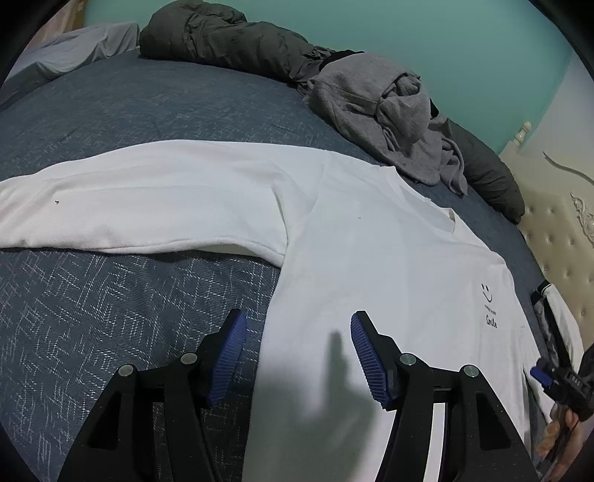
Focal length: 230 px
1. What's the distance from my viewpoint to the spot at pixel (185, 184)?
15.9cm
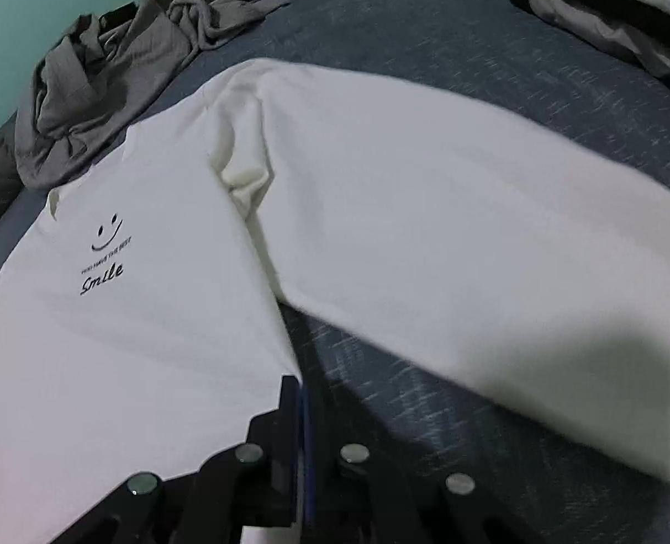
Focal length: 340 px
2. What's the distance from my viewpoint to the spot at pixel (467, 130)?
16.2cm
